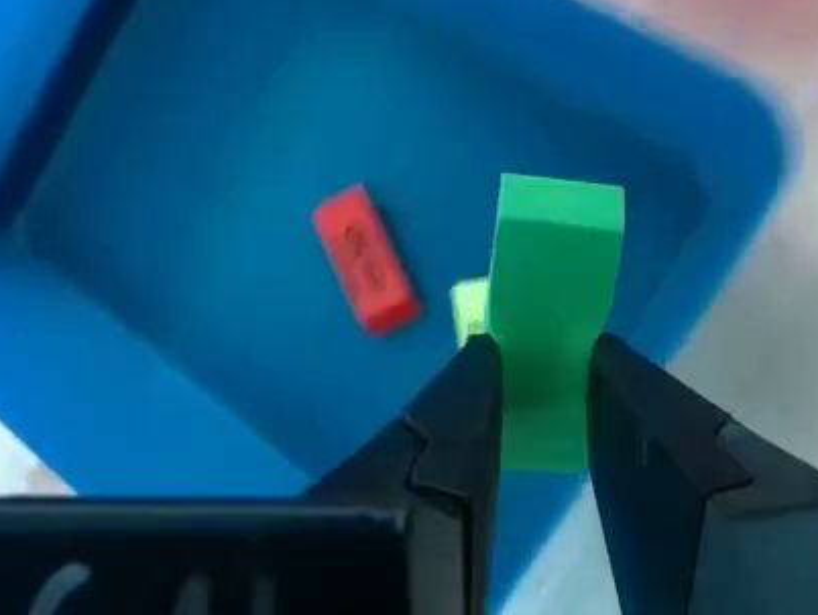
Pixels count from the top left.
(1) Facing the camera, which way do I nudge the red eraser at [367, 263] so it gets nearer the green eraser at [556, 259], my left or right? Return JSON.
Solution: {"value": "left"}
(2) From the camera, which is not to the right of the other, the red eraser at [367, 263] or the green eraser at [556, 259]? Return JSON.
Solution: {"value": "the red eraser"}
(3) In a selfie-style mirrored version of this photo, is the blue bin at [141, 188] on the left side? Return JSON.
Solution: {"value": "no"}
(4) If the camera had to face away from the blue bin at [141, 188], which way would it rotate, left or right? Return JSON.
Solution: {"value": "right"}
